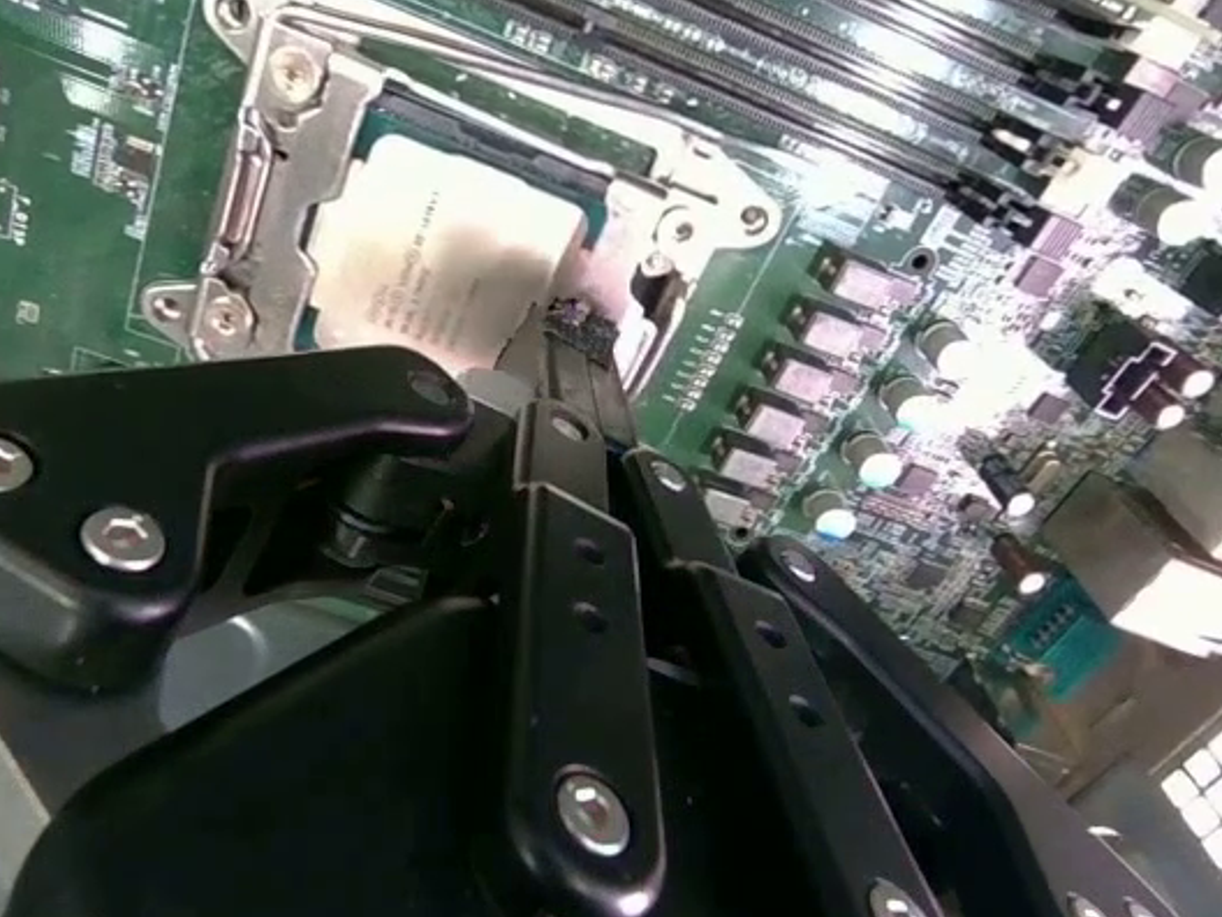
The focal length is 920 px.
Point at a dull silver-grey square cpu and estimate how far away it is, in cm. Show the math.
Position in the image: (436, 253)
Endpoints: (318, 227), (544, 302)
Apparent size = √((544 − 318)² + (302 − 227)²) = 238 px
True size ≈ 4.1 cm
Depth = focal length × true size ÷ apparent size = 920 × 4.1 ÷ 238 = 15.8 cm
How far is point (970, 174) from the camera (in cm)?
15.3
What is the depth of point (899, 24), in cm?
14.2
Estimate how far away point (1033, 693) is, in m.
0.208
